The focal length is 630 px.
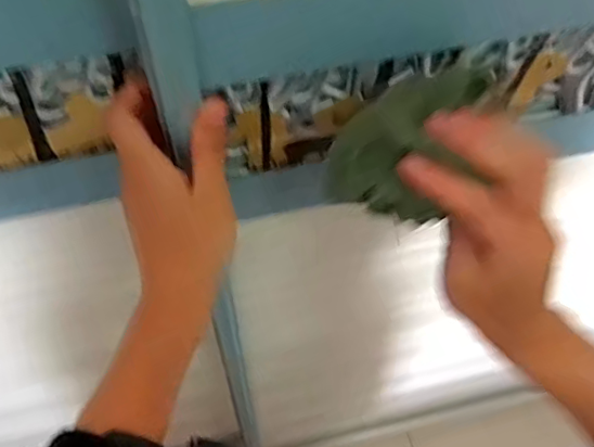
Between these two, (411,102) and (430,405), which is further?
(430,405)

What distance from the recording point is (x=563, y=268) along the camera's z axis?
48.19 inches

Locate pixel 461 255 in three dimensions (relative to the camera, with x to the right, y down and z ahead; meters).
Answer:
(0.084, 0.016, 0.323)

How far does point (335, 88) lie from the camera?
0.362 m

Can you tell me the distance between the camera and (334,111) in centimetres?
37.3

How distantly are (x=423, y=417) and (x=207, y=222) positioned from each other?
1.141m

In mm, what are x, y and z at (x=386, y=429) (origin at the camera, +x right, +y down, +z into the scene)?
(192, 441, 1351)

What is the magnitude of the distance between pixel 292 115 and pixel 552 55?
16.2 cm

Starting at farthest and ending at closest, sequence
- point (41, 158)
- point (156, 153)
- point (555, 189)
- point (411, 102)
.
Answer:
point (555, 189) → point (41, 158) → point (156, 153) → point (411, 102)

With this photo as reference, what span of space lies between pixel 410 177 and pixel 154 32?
13.4 centimetres

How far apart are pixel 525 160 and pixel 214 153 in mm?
161

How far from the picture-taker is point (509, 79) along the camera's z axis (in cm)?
38.6

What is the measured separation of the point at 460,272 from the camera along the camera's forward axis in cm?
32.5

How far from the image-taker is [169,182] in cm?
33.3

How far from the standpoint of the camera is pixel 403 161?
29.7 cm

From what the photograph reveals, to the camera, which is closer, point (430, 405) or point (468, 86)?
point (468, 86)

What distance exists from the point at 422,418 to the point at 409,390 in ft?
0.368

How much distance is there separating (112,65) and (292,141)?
0.369ft

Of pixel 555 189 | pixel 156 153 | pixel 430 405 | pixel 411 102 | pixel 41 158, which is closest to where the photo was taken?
pixel 411 102

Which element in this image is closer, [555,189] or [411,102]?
[411,102]

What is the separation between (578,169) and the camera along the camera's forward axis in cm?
114.0

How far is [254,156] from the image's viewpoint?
387mm

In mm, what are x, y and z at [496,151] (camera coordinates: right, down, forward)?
(97, -35, 305)
